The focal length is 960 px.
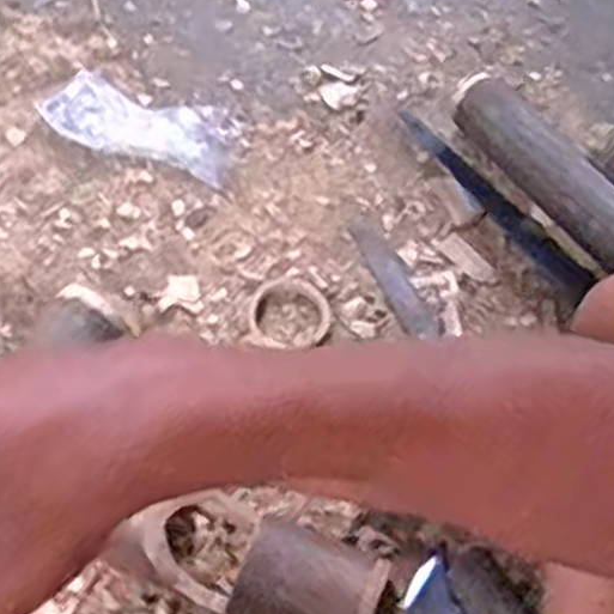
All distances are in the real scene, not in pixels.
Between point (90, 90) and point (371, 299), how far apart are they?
382mm

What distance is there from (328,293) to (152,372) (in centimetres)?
63.8

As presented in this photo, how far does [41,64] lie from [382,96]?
380 millimetres

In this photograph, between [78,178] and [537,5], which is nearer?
[78,178]

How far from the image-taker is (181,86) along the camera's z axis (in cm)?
103.1

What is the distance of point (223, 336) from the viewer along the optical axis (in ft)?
2.937

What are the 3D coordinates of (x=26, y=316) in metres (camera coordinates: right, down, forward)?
(-0.255, 0.006, 0.889)

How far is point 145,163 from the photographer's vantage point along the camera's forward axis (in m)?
0.984

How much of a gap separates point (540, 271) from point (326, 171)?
244 millimetres

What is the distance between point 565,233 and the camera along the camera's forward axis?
0.923 metres

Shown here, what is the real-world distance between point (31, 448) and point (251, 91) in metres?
0.814

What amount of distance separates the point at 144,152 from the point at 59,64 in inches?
6.39

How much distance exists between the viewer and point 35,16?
107.8 centimetres

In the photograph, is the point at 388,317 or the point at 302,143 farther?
the point at 302,143

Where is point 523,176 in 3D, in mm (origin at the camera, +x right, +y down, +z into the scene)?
(217, -130, 941)

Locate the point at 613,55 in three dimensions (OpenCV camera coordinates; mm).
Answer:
(348, -284, 1044)

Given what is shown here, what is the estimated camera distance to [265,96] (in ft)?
3.386

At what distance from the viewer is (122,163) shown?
0.983m

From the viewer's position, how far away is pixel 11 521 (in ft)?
0.875

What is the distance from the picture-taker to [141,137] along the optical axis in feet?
3.258
